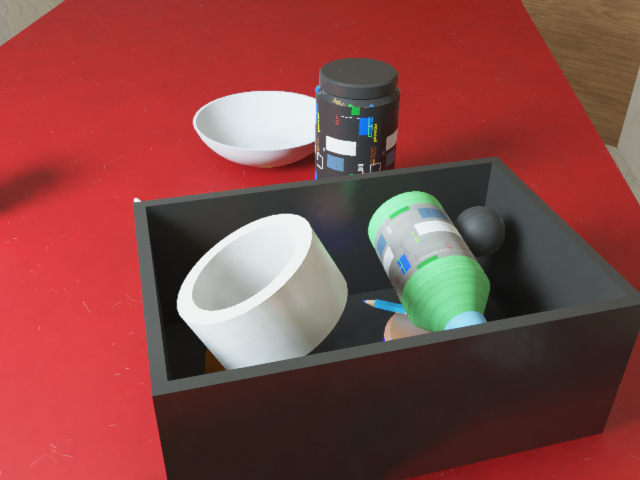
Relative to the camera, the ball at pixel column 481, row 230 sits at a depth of 523 mm.
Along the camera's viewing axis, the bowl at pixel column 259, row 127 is 884 mm out.
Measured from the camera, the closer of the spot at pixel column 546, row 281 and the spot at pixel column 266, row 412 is the spot at pixel column 266, row 412.
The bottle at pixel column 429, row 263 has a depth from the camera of 477 mm.
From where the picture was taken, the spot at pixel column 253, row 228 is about 464 mm away.
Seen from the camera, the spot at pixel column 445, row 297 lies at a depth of 466 mm.
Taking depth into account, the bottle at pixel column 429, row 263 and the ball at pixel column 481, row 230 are 69 mm apart.
